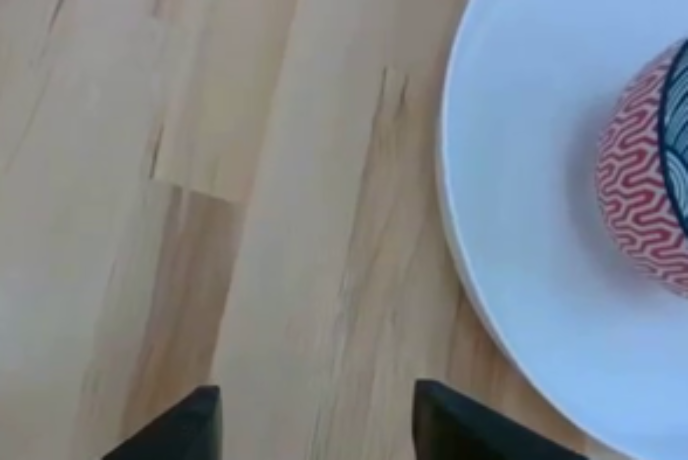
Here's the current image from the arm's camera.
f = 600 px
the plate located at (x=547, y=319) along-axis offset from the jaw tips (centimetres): 14.8
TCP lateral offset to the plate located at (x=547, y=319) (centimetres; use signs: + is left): -11.7
